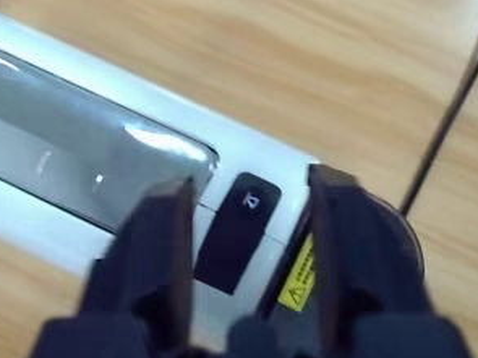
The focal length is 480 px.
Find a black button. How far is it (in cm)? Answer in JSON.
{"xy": [251, 201], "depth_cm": 19.3}
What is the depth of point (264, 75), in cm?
44.1
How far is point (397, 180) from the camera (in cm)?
42.3
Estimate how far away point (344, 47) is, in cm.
44.7
